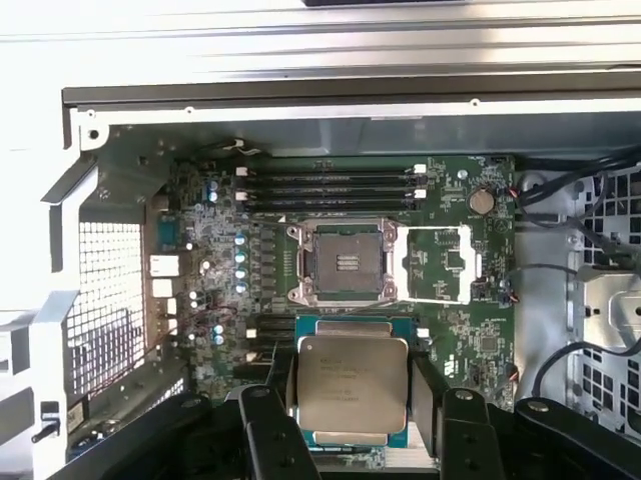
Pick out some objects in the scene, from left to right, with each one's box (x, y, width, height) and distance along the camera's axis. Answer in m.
green computer motherboard: [161, 154, 354, 254]; 0.339 m
black RAM slot: [232, 363, 38, 18]; 0.342 m
black RAM slot: [236, 176, 186, 13]; 0.338 m
black RAM slot: [238, 182, 180, 13]; 0.338 m
black RAM slot: [243, 200, 176, 13]; 0.337 m
black RAM slot: [246, 168, 168, 10]; 0.334 m
black RAM slot: [248, 338, 46, 17]; 0.336 m
black RAM slot: [249, 190, 165, 12]; 0.335 m
black RAM slot: [256, 319, 38, 12]; 0.339 m
black RAM slot: [256, 329, 38, 13]; 0.337 m
metal CPU socket: [287, 218, 110, 90]; 0.340 m
metal CPU socket: [297, 336, 112, 98]; 0.156 m
black cable: [514, 171, 95, 58]; 0.313 m
black cable: [515, 156, 79, 16]; 0.345 m
black cable: [532, 338, 109, 59]; 0.331 m

